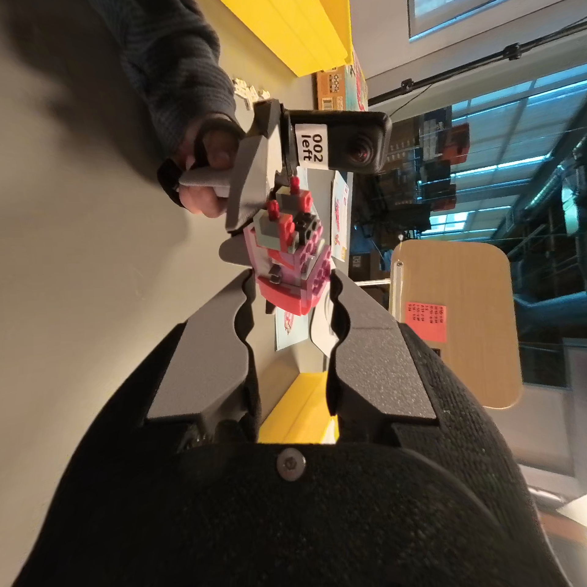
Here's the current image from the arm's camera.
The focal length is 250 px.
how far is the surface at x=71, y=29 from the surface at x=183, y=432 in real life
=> 278 mm
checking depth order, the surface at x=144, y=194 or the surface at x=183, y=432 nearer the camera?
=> the surface at x=183, y=432
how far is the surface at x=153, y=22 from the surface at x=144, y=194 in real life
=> 119 mm
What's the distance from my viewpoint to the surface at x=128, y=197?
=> 205 mm
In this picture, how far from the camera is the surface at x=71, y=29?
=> 172 mm
